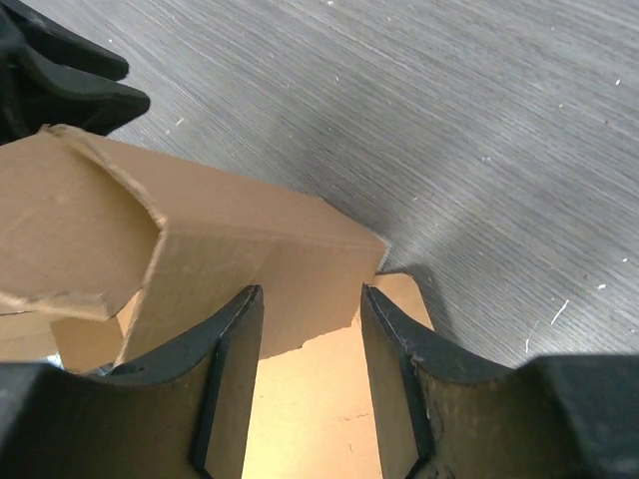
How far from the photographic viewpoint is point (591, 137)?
0.682 ft

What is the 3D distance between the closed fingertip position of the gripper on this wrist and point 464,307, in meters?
0.14

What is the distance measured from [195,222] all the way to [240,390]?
0.05 meters

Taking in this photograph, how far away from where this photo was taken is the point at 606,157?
0.20 m

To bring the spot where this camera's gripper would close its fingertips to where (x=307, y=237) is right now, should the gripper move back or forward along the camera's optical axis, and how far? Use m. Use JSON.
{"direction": "forward", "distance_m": 0.024}

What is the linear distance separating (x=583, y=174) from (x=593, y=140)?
18 millimetres

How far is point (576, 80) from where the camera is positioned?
21.0 cm

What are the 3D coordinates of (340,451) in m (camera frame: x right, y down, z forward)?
(0.020, 0.153, 0.288)

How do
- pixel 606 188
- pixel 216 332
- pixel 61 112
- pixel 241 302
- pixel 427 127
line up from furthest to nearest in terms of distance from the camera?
pixel 427 127
pixel 606 188
pixel 61 112
pixel 241 302
pixel 216 332

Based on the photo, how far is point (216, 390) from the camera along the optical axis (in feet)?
0.27

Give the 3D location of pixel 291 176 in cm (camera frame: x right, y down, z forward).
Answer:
(-1.7, -5.1, 29.7)

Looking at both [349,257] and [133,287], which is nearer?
[133,287]

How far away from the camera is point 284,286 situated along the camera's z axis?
0.567ft

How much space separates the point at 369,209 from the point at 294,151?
0.07 m

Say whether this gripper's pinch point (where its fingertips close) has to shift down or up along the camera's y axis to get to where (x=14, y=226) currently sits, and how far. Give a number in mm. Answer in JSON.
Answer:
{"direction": "up", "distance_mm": 23}

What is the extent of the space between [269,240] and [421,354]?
82 millimetres

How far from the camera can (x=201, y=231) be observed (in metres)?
0.12

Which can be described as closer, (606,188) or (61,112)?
(61,112)

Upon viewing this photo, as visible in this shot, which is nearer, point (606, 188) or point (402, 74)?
point (606, 188)

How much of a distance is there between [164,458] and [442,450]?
0.144ft

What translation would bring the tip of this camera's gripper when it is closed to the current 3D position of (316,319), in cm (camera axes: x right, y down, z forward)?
(0.3, 2.4, 6.8)

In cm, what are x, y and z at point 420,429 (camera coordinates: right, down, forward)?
(1.8, 3.1, 6.5)

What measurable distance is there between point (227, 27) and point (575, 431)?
357mm

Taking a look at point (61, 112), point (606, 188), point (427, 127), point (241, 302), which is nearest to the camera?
point (241, 302)

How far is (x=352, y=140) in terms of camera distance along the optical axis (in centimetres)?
27.2

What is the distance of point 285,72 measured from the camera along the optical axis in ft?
0.97

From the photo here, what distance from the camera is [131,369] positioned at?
72mm
